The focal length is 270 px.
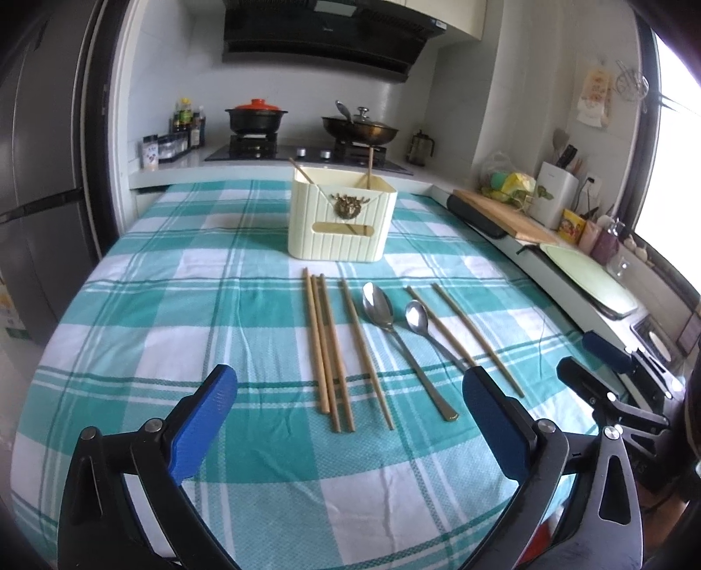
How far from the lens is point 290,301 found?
343 mm

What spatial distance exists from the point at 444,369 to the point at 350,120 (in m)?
0.881

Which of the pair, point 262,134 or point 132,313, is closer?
point 132,313

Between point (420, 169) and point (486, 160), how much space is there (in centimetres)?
33.5

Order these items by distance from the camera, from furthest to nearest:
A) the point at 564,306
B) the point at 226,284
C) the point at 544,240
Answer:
the point at 544,240 > the point at 564,306 > the point at 226,284

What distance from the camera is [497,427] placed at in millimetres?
75

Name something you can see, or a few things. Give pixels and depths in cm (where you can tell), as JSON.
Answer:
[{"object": "single chopstick", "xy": [366, 355], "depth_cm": 28.2}, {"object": "smaller spoon", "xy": [417, 315], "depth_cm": 33.3}, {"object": "pale green board", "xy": [586, 276]}, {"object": "teal-and-white checked cloth", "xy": [131, 307], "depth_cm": 27.0}, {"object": "lidded wok", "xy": [359, 127], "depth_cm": 86.7}, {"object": "cream ribbed utensil holder", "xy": [342, 219], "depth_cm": 39.6}]

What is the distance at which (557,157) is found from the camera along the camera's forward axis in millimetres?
762

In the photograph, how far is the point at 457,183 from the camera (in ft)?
3.413

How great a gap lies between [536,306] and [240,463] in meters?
0.539

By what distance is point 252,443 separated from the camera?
0.186 meters

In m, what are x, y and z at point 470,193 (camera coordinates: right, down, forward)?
(0.408, -0.322, 0.797)

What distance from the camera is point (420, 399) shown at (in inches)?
9.90

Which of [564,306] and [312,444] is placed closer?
[312,444]

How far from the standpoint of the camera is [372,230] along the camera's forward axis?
419mm

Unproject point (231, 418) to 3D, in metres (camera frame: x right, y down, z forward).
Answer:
(-0.100, 0.111, 0.200)

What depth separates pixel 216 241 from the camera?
0.432 meters

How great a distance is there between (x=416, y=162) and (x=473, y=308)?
1121mm
